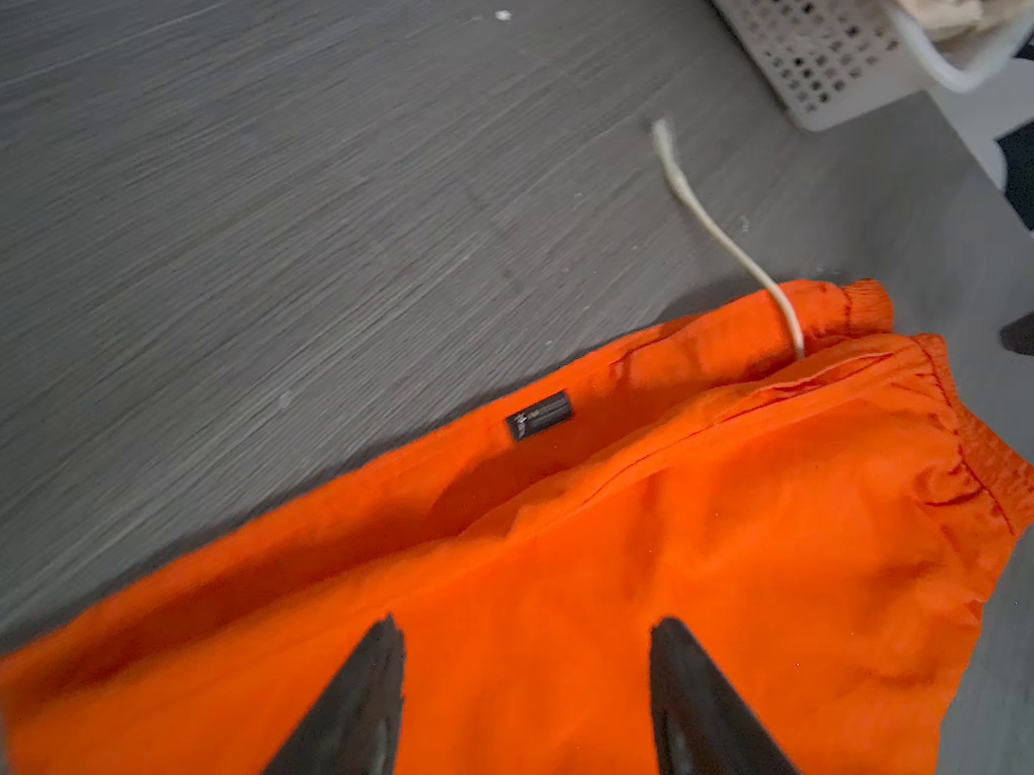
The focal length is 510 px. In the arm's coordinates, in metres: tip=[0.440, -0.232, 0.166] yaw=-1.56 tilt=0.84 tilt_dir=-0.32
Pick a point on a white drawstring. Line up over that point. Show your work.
White drawstring: pixel (713, 236)
Going straight down, the gripper lands at: (414, 595)
Error right in the image ≈ 0.194 m
Error up in the image ≈ 0.204 m
Image right, in the arm's axes = (cos(yaw), sin(yaw)) = (cos(-1.56), sin(-1.56)) = (0.011, -1.000)
Image up, in the arm's axes = (-sin(yaw), cos(yaw)) = (1.000, 0.011)
Move = error right * image right + error up * image up = 0.194 * (0.011, -1.000) + 0.204 * (1.000, 0.011) = (0.206, -0.192) m
Target = tip + move = (0.440, -0.232) + (0.206, -0.192) = (0.646, -0.424) m
Length of the move = sqrt(0.206^2 + (-0.192)^2) = 0.282 m
Lined up already (within 0.02 m)? 0.282 >= 0.02, so no
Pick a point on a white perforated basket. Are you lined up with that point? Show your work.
White perforated basket: pixel (792, 25)
Going straight down, the gripper lands at: (414, 595)
Error right in the image ≈ 0.243 m
Error up in the image ≈ 0.345 m
Image right, in the arm's axes = (cos(yaw), sin(yaw)) = (cos(-1.56), sin(-1.56)) = (0.011, -1.000)
Image up, in the arm's axes = (-sin(yaw), cos(yaw)) = (1.000, 0.011)
Move = error right * image right + error up * image up = 0.243 * (0.011, -1.000) + 0.345 * (1.000, 0.011) = (0.348, -0.239) m
Target = tip + move = (0.440, -0.232) + (0.348, -0.239) = (0.788, -0.471) m
Length of the move = sqrt(0.348^2 + (-0.239)^2) = 0.422 m
Lined up (within 0.02 m)? 0.422 >= 0.02, so no
